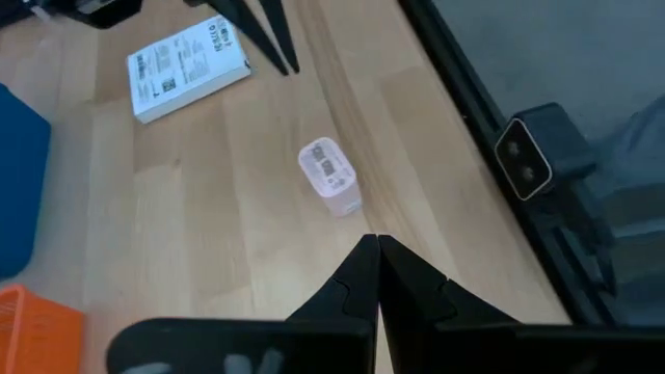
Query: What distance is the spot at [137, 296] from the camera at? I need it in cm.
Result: The depth of the spot at [137, 296] is 25.8 cm.
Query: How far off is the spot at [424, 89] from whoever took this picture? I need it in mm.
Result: The camera sees the spot at [424, 89] at a depth of 282 mm.
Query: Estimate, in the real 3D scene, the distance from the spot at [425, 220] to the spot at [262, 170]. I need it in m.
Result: The segment joining the spot at [425, 220] and the spot at [262, 170] has a length of 0.137 m.
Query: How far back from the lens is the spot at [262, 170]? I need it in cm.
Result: The spot at [262, 170] sits 28.1 cm from the camera.
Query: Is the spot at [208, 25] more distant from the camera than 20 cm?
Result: yes
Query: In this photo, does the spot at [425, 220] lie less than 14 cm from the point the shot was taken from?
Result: no
